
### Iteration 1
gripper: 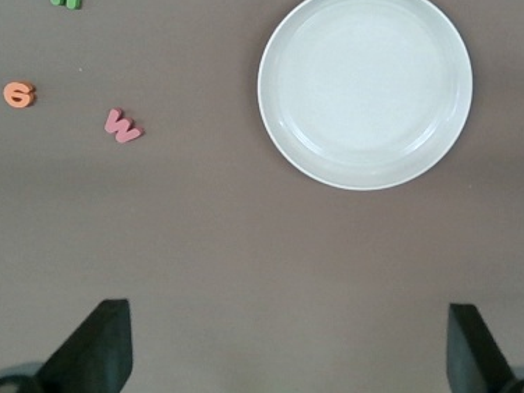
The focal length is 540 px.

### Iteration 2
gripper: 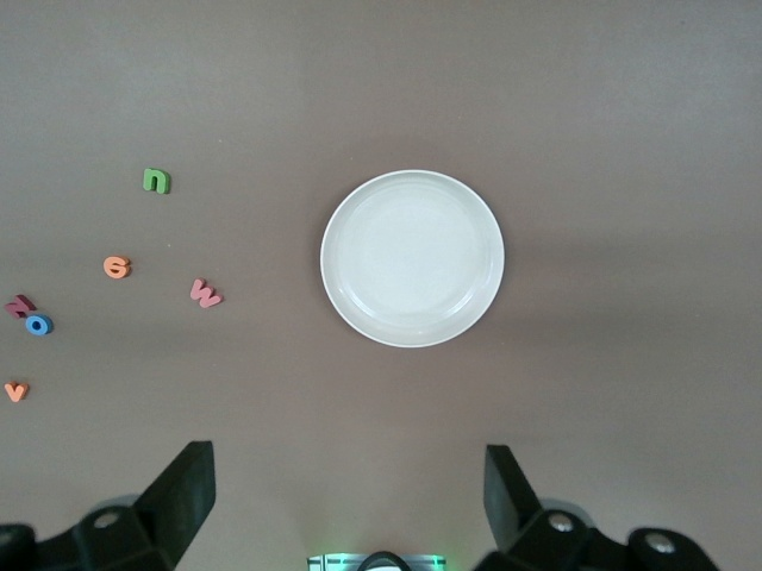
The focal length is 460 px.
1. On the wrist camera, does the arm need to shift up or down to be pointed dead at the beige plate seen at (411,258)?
Up.
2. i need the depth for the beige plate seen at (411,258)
20.4 inches.
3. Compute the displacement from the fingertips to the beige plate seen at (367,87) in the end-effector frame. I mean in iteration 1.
Right by 2.0 inches, up by 1.9 inches and forward by 14.3 inches.
